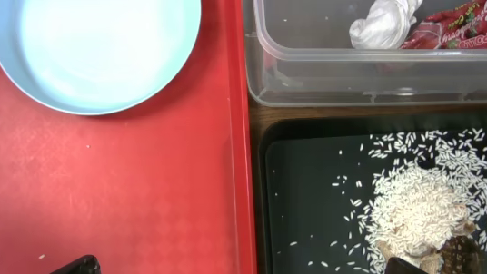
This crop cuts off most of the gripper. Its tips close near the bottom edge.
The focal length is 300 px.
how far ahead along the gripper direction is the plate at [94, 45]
22.0 centimeters
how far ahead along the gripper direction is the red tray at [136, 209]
14.5 centimeters
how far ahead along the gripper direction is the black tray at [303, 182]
16.1 centimeters
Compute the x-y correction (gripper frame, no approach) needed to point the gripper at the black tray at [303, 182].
5.4 centimeters right, then 5.5 centimeters down
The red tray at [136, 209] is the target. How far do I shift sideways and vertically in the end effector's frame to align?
9.3 centimeters left, then 7.3 centimeters down
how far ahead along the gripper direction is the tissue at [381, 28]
19.5 centimeters
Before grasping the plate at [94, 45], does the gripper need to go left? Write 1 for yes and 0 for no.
1
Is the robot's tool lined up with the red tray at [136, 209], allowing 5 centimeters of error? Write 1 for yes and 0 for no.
0
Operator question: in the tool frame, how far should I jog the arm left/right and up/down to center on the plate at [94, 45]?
13.8 centimeters left, then 5.7 centimeters up
